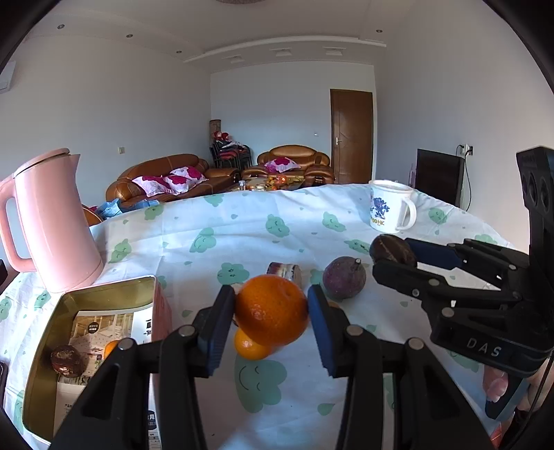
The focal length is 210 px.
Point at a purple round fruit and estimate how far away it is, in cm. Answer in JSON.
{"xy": [345, 274], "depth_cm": 21.6}
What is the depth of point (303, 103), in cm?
359.9
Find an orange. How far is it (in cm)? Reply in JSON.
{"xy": [270, 305], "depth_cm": 10.9}
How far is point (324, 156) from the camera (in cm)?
361.2
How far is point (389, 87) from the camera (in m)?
2.533
